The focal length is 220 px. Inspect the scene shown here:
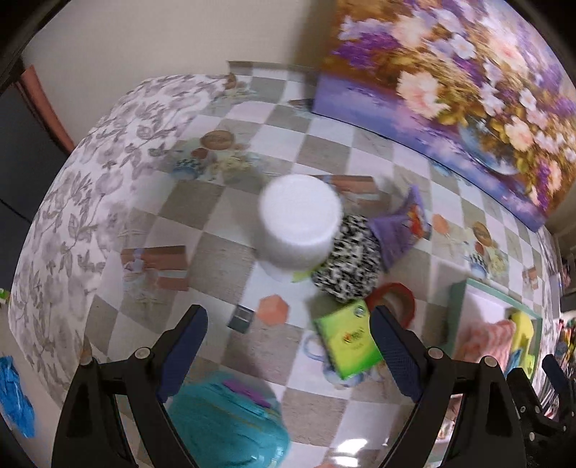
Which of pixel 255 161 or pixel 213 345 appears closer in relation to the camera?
pixel 213 345

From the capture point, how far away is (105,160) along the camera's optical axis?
26.1 cm

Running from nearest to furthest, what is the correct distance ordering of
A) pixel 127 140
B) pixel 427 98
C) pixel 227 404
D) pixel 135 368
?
pixel 135 368 < pixel 227 404 < pixel 427 98 < pixel 127 140

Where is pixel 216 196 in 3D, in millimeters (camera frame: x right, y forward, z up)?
(-82, 244, 60)

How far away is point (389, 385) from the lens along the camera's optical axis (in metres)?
0.182

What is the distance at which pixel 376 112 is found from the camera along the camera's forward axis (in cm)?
26.9

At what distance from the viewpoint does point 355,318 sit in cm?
18.3

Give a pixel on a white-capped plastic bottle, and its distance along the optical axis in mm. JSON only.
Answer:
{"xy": [301, 230], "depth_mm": 124}

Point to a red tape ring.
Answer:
(395, 298)

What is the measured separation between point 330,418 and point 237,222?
0.229 m

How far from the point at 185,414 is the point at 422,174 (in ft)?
1.265

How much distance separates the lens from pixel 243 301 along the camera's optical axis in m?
0.206

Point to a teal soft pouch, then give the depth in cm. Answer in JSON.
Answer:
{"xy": [226, 422], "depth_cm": 9.7}

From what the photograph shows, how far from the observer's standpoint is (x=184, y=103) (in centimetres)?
31.0

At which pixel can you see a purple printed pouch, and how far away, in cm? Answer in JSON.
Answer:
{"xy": [399, 230], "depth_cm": 20.5}

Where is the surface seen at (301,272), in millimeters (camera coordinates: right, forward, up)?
(11, 168, -19)

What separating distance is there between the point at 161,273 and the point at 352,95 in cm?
34.7

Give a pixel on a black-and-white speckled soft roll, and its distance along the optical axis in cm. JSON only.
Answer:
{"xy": [345, 266], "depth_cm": 19.1}

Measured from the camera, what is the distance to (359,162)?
272 mm

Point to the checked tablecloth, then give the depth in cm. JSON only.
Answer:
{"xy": [201, 223], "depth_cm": 23.1}

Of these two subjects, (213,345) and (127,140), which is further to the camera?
(127,140)

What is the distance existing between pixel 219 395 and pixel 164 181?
25.4 cm

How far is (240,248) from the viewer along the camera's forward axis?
224 mm
